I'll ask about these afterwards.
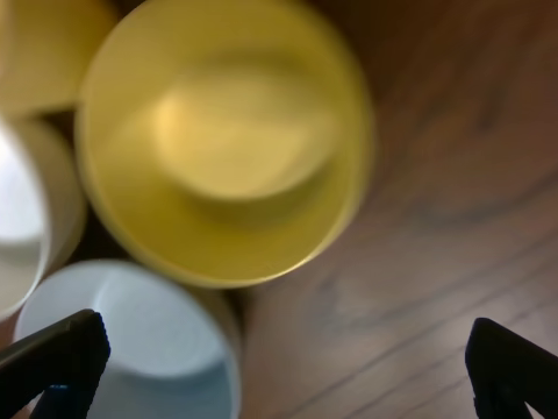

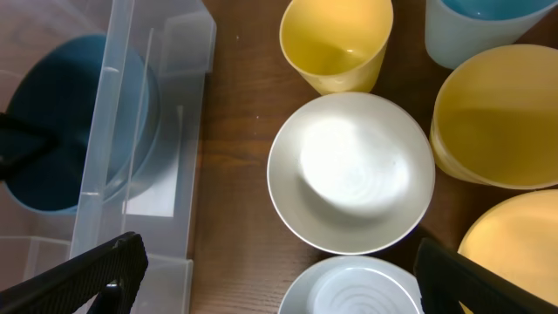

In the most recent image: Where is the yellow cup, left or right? Right.
